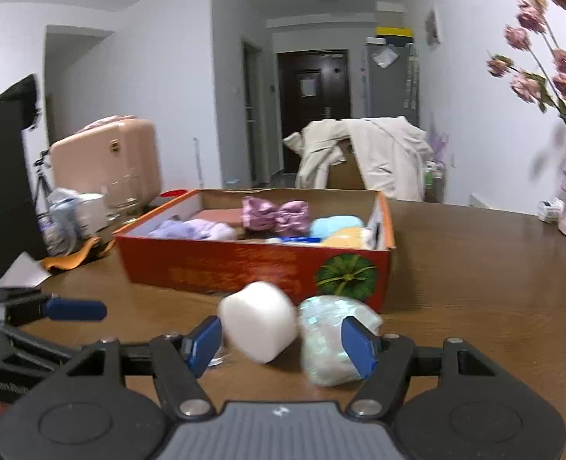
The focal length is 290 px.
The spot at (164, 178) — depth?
Maybe 3.042 m.
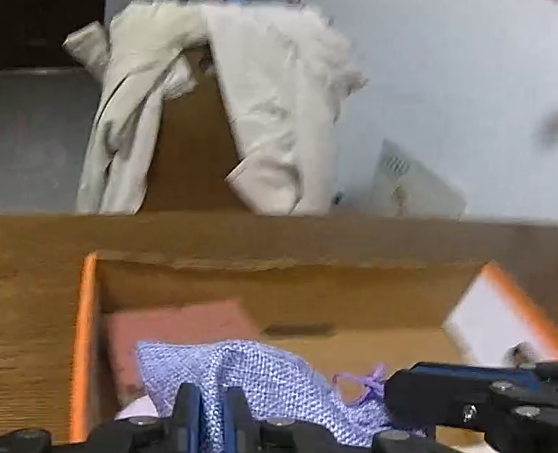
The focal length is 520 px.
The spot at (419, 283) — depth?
Maybe 0.423 m.
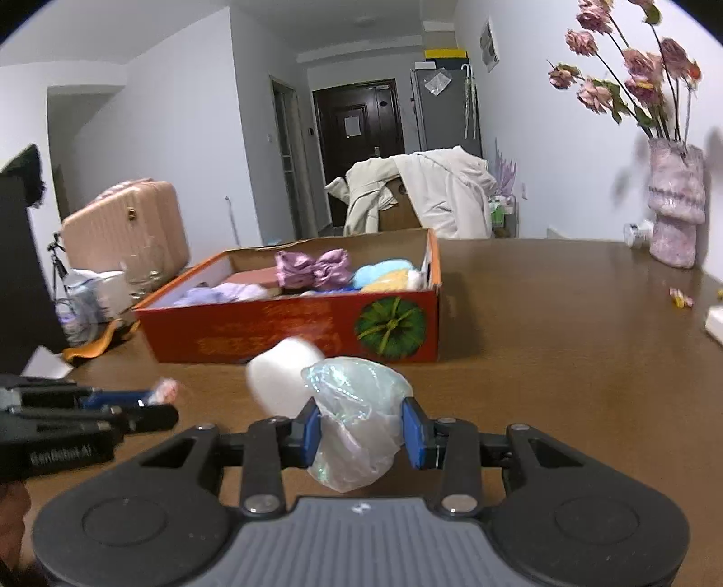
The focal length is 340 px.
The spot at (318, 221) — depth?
Maybe 4.435 m.
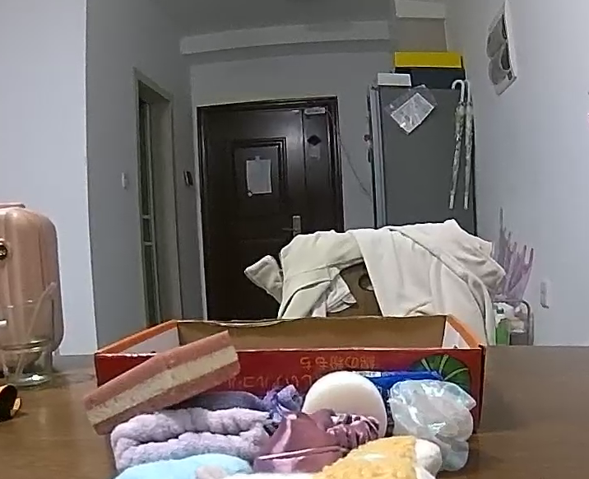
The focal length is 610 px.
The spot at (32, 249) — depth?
Maybe 0.813 m.
